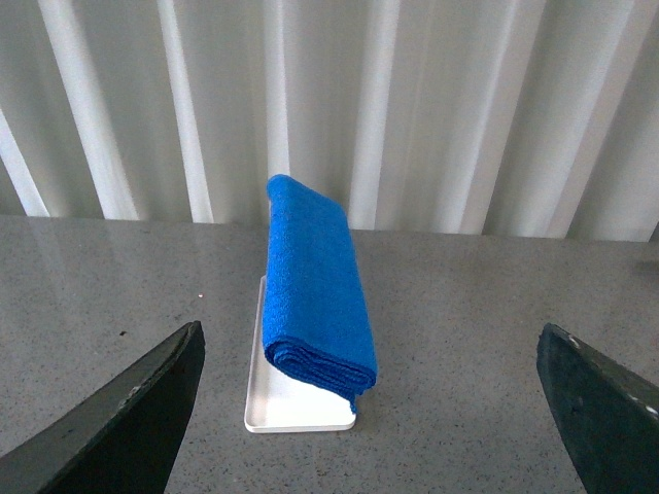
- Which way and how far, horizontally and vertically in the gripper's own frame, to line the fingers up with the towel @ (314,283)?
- Aligning the claw with the towel @ (314,283) in the gripper's own frame takes 21 mm left and 133 mm down.
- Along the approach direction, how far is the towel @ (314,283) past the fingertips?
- Along where the gripper points, the separation between its tips and the towel @ (314,283) is 221 mm.
